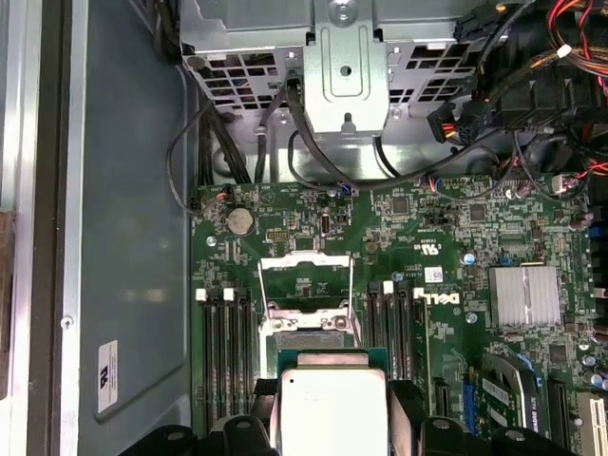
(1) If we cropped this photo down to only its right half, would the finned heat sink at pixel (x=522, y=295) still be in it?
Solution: yes
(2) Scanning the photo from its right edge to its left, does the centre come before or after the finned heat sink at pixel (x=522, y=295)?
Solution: after
